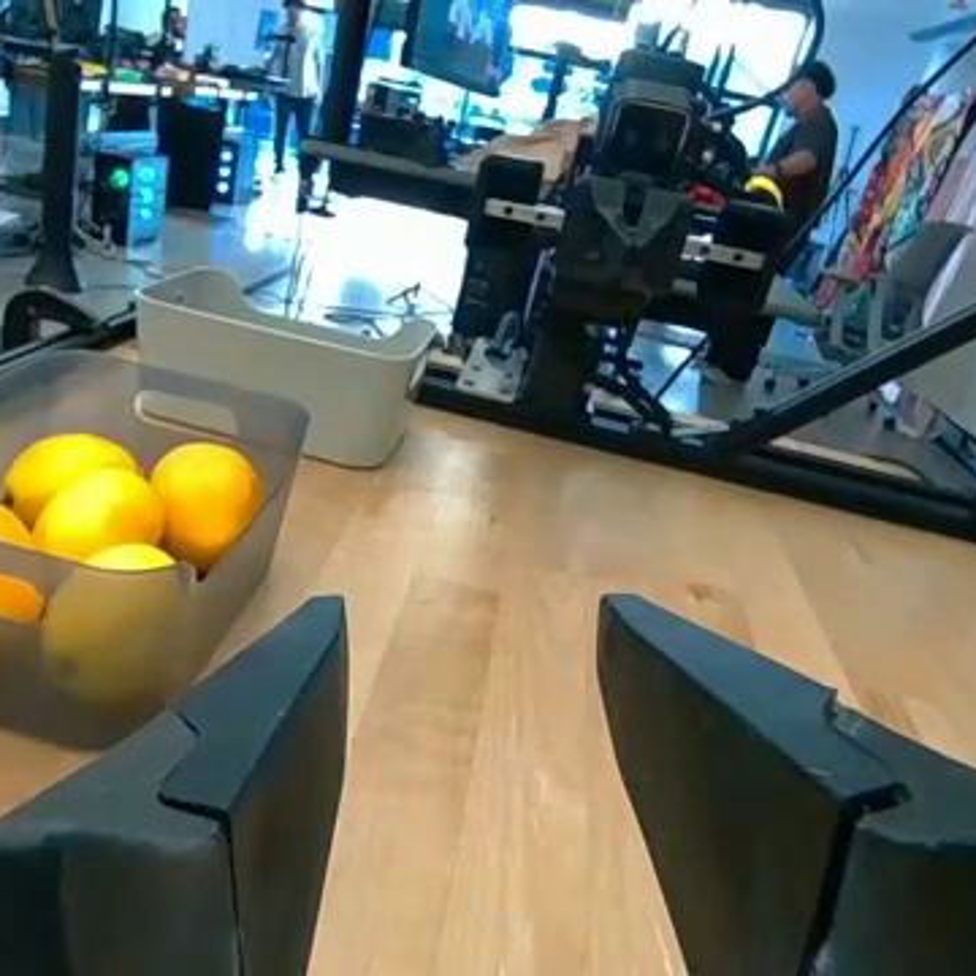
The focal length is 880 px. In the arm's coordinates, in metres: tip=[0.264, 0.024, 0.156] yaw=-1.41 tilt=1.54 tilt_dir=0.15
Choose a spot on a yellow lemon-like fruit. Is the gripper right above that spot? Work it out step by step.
Yellow lemon-like fruit: at (101, 513)
Spot straight below the gripper: below the picture
Offset right in the picture: about -0.111 m
Offset up in the picture: about 0.238 m
Picture right, in the arm's axes = (cos(yaw), sin(yaw)) = (cos(-1.41), sin(-1.41)) = (0.160, -0.987)
Picture up, in the arm's axes = (-sin(yaw), cos(yaw)) = (0.987, 0.160)
Move = offset right * picture right + offset up * picture up = -0.111 * (0.160, -0.987) + 0.238 * (0.987, 0.160) = (0.217, 0.148) m
Goal = tip + move = (0.264, 0.024) + (0.217, 0.148) = (0.481, 0.172) m
Distance to move = sqrt(0.217^2 + 0.148^2) = 0.263 m
Lined up (within 0.02 m)? 0.263 >= 0.02, so no
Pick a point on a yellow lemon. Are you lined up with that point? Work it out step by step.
Yellow lemon: at (204, 475)
Spot straight below the gripper: below the picture
Offset right in the picture: about -0.078 m
Offset up in the picture: about 0.284 m
Picture right, in the arm's axes = (cos(yaw), sin(yaw)) = (cos(-1.41), sin(-1.41)) = (0.160, -0.987)
Picture up, in the arm's axes = (-sin(yaw), cos(yaw)) = (0.987, 0.160)
Move = offset right * picture right + offset up * picture up = -0.078 * (0.160, -0.987) + 0.284 * (0.987, 0.160) = (0.268, 0.122) m
Goal = tip + move = (0.264, 0.024) + (0.268, 0.122) = (0.532, 0.146) m
Distance to move = sqrt(0.268^2 + 0.122^2) = 0.294 m
Lined up (within 0.02 m)? 0.294 >= 0.02, so no
